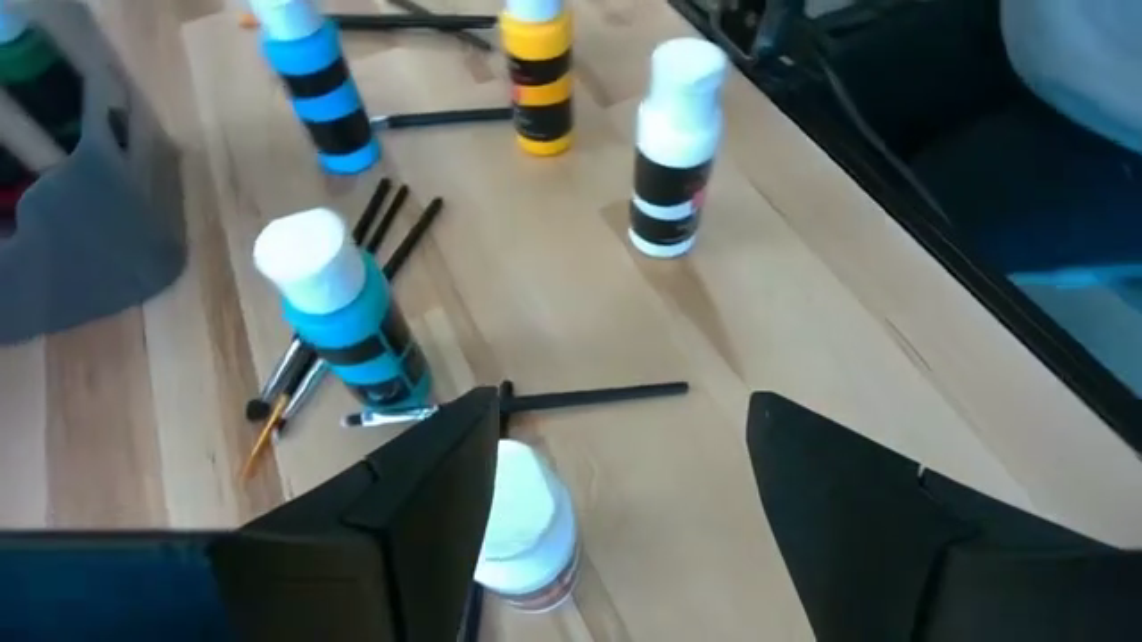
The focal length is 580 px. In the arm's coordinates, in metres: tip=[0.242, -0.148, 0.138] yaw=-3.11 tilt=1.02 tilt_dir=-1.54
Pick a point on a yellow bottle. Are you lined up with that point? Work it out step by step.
Yellow bottle: pixel (537, 77)
Spot straight below the gripper: (608, 592)
Error right in the picture ≈ -0.028 m
Error up in the picture ≈ 0.214 m
Picture right, in the arm's axes = (cos(yaw), sin(yaw)) = (cos(-3.11), sin(-3.11)) = (-1.000, -0.032)
Picture up, in the arm's axes = (-sin(yaw), cos(yaw)) = (0.032, -1.000)
Move = error right × picture right + error up × picture up = -0.028 × (-1.000, -0.032) + 0.214 × (0.032, -1.000) = (0.035, -0.213) m
Goal = tip + move = (0.242, -0.148) + (0.035, -0.213) = (0.277, -0.361) m
Distance to move = √(0.035² + (-0.213)²) = 0.216 m
Lined up (within 0.02 m)? 0.216 ≥ 0.02, so no
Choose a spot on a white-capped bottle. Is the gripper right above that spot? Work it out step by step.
White-capped bottle: pixel (521, 537)
Spot straight below the gripper: (608, 592)
Error right in the picture ≈ -0.022 m
Error up in the picture ≈ -0.012 m (as if seen from straight overhead; perspective puts the point's pixel above the landing spot)
Picture right, in the arm's axes = (cos(yaw), sin(yaw)) = (cos(-3.11), sin(-3.11)) = (-1.000, -0.032)
Picture up, in the arm's axes = (-sin(yaw), cos(yaw)) = (0.032, -1.000)
Move = error right × picture right + error up × picture up = -0.022 × (-1.000, -0.032) + (-0.012) × (0.032, -1.000) = (0.022, 0.013) m
Goal = tip + move = (0.242, -0.148) + (0.022, 0.013) = (0.264, -0.135) m
Distance to move = √(0.022² + 0.013²) = 0.026 m
Lined up (within 0.02 m)? 0.026 ≥ 0.02, so no
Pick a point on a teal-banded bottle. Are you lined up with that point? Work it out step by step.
Teal-banded bottle: pixel (341, 304)
Spot straight below the gripper: (608, 592)
Error right in the picture ≈ -0.084 m
Error up in the picture ≈ 0.065 m
Picture right, in the arm's axes = (cos(yaw), sin(yaw)) = (cos(-3.11), sin(-3.11)) = (-1.000, -0.032)
Picture up, in the arm's axes = (-sin(yaw), cos(yaw)) = (0.032, -1.000)
Move = error right × picture right + error up × picture up = -0.084 × (-1.000, -0.032) + 0.065 × (0.032, -1.000) = (0.086, -0.062) m
Goal = tip + move = (0.242, -0.148) + (0.086, -0.062) = (0.328, -0.210) m
Distance to move = √(0.086² + (-0.062)²) = 0.106 m
Lined up (within 0.02 m)? 0.106 ≥ 0.02, so no
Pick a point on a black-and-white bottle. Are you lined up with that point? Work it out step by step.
Black-and-white bottle: pixel (673, 150)
Spot straight below the gripper: (608, 592)
Error right in the picture ≈ 0.028 m
Error up in the picture ≈ 0.141 m
Picture right, in the arm's axes = (cos(yaw), sin(yaw)) = (cos(-3.11), sin(-3.11)) = (-1.000, -0.032)
Picture up, in the arm's axes = (-sin(yaw), cos(yaw)) = (0.032, -1.000)
Move = error right × picture right + error up × picture up = 0.028 × (-1.000, -0.032) + 0.141 × (0.032, -1.000) = (-0.023, -0.142) m
Goal = tip + move = (0.242, -0.148) + (-0.023, -0.142) = (0.219, -0.290) m
Distance to move = √((-0.023)² + (-0.142)²) = 0.144 m
Lined up (within 0.02 m)? 0.144 ≥ 0.02, so no
